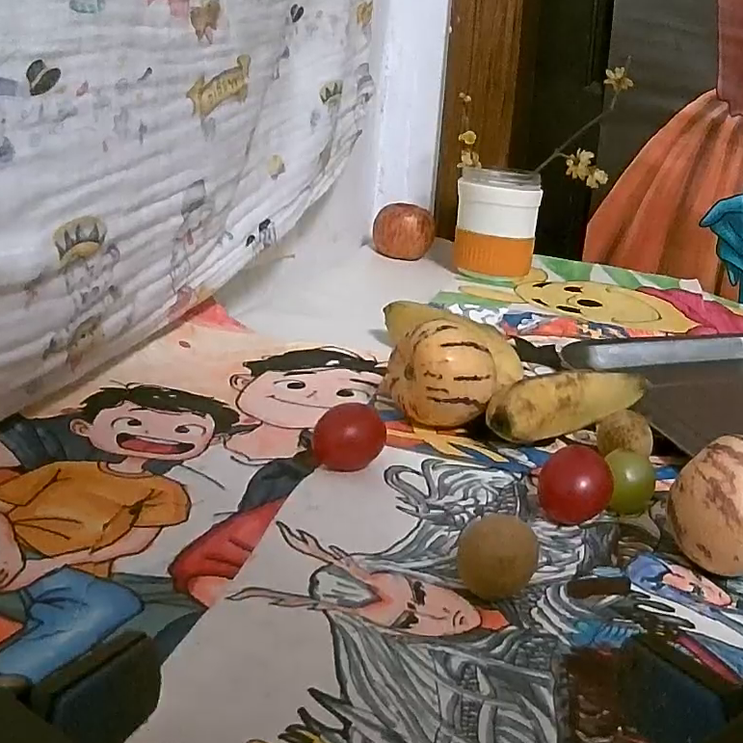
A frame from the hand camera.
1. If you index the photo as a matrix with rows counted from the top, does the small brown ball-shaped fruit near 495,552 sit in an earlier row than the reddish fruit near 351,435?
no
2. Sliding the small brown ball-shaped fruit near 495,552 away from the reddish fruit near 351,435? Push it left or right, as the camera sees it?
right
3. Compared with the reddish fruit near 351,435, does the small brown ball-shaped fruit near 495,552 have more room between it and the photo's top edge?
yes
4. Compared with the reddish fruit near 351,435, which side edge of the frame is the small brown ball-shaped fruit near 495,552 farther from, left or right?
left
